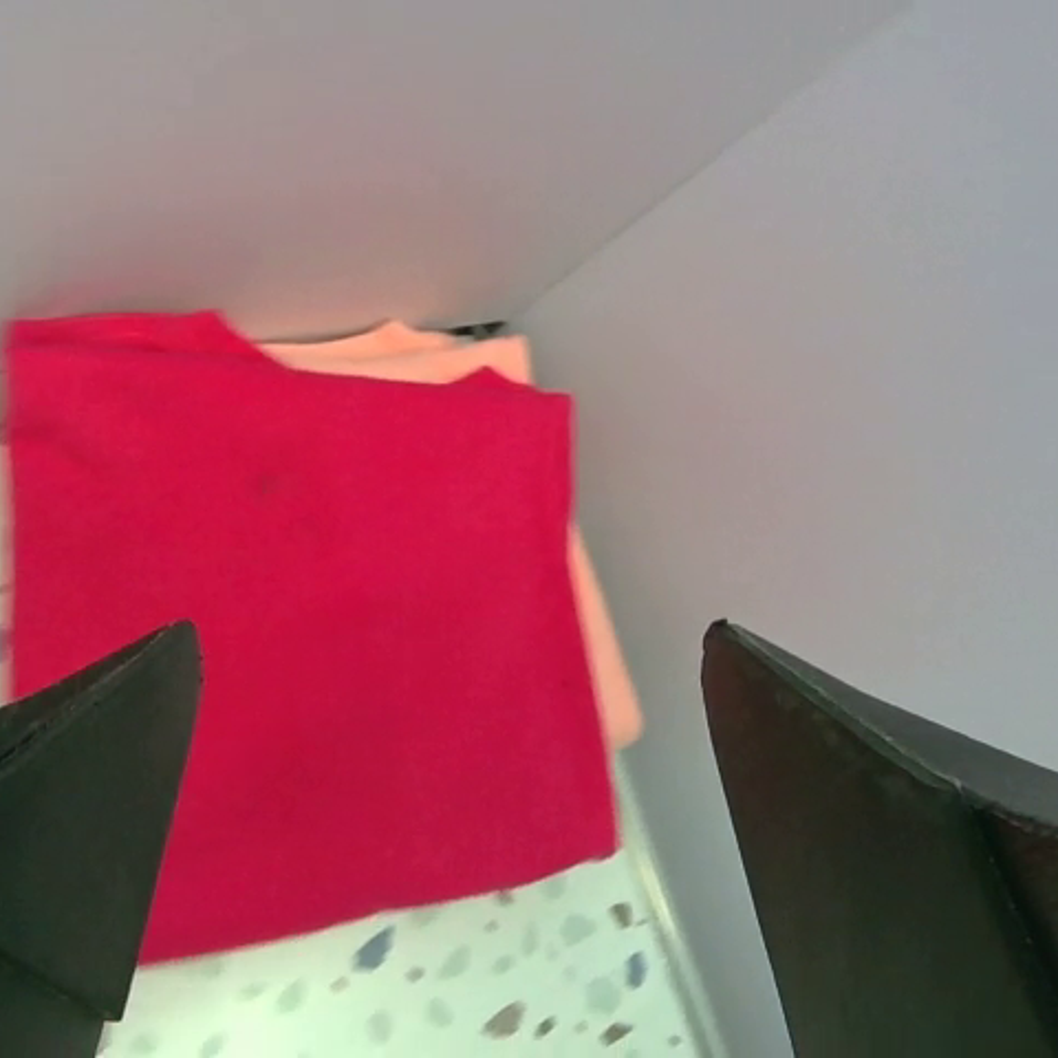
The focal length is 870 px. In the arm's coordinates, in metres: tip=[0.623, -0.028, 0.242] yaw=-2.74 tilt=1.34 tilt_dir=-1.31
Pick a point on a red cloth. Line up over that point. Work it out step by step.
Red cloth: at (358, 534)
Going straight down, the gripper lands at: (154, 787)
Error right in the picture ~ 0.067 m
Error up in the picture ~ 0.109 m
Picture right, in the arm's axes = (cos(yaw), sin(yaw)) = (cos(-2.74), sin(-2.74)) = (-0.920, -0.391)
Picture up, in the arm's axes = (-sin(yaw), cos(yaw)) = (0.391, -0.920)
Move = error right * picture right + error up * picture up = 0.067 * (-0.920, -0.391) + 0.109 * (0.391, -0.920) = (-0.019, -0.126) m
New position = tip + move = (0.623, -0.028) + (-0.019, -0.126) = (0.604, -0.154) m
Length of the move = sqrt((-0.019)**2 + (-0.126)**2) = 0.127 m
Lined up already (within 0.02 m)? 0.127 >= 0.02, so no
